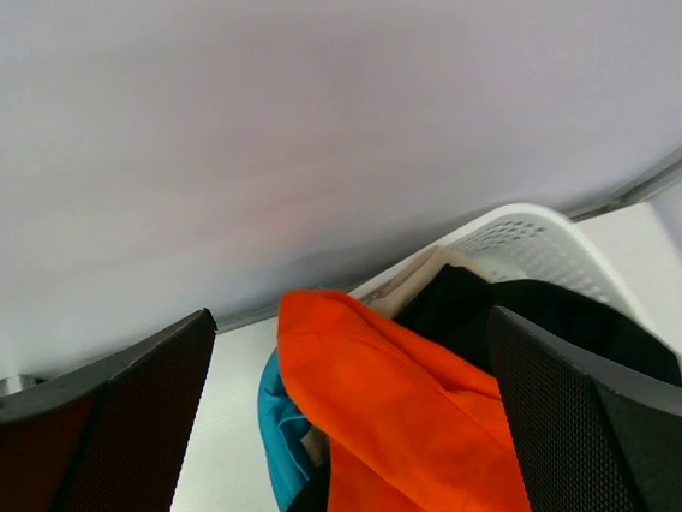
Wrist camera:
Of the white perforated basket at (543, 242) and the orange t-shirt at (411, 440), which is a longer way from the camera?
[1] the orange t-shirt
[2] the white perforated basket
2
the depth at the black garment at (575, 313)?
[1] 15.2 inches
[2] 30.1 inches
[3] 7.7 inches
1
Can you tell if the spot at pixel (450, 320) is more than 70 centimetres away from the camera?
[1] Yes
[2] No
2
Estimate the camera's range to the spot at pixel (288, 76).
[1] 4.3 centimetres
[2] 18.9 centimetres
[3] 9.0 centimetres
2
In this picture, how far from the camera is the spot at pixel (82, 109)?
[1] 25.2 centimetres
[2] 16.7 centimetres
2
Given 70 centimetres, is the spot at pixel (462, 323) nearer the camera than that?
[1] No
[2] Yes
2
